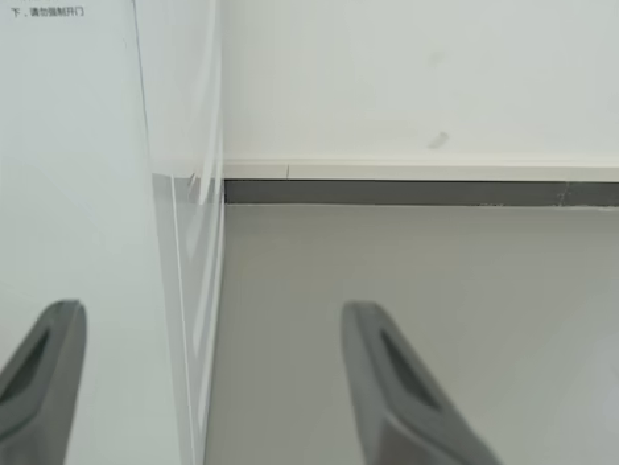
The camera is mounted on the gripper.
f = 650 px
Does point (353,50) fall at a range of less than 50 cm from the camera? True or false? false
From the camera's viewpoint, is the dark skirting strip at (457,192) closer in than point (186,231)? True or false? false
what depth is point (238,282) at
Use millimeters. 863 mm
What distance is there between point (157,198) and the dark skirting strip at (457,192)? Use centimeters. 75.1 cm
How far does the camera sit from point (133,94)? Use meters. 0.275 m
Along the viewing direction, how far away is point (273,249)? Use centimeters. 92.6 cm
